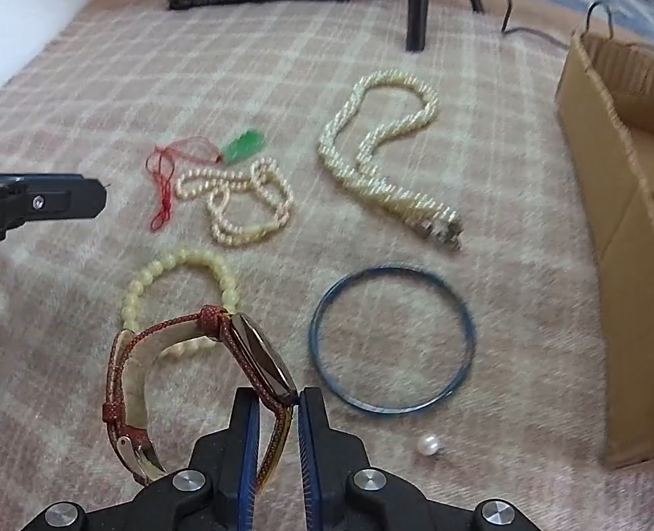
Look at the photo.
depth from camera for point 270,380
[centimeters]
The depth is 10.7 centimeters.
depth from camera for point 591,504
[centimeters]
The depth is 12.4 centimeters.
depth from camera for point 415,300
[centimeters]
The depth is 18.0 centimeters.
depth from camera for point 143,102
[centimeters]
The depth is 28.9 centimeters.
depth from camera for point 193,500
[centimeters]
The depth is 6.6 centimeters.
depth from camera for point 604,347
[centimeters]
The depth is 15.9 centimeters.
